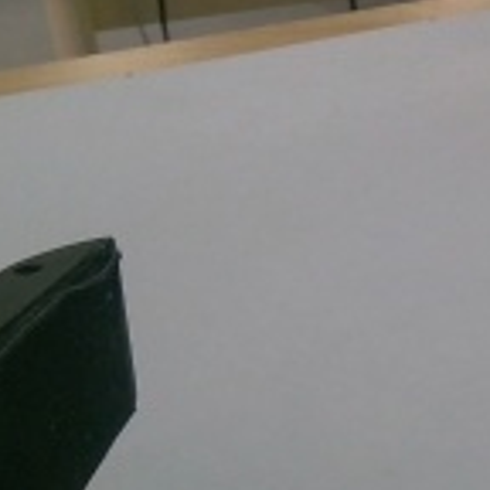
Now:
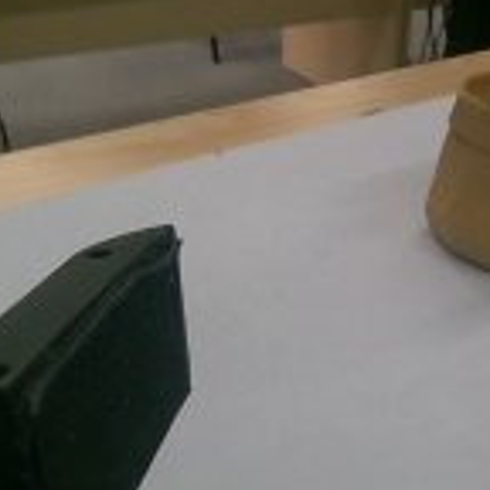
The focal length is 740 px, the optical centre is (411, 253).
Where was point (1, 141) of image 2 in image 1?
hidden
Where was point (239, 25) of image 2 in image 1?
out of view
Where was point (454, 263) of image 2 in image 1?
out of view
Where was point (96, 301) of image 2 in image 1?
on the gripper
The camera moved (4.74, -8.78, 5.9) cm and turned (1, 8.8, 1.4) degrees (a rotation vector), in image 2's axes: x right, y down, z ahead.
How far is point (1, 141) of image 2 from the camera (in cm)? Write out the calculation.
Match in image 1: hidden, so can't triangulate
Depth ≈ 187.5 cm
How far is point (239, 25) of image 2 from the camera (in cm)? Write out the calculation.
Match in image 1: out of view, so can't triangulate
Depth ≈ 169.9 cm
